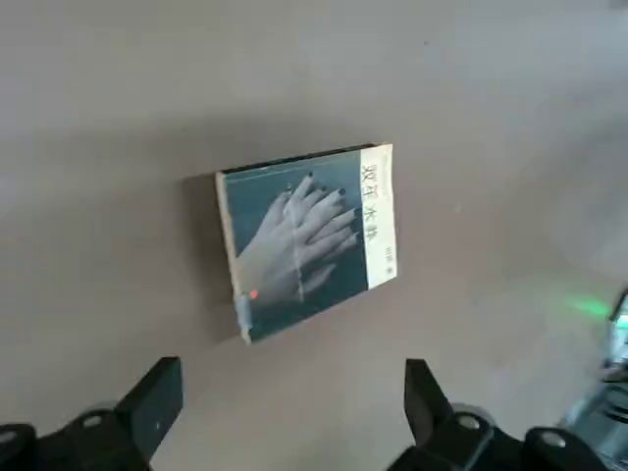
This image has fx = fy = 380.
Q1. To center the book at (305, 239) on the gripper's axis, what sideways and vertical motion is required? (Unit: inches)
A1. Left by 0.2 in / up by 0.9 in.

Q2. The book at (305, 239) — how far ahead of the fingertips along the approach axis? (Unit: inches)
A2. About 9.1 in.

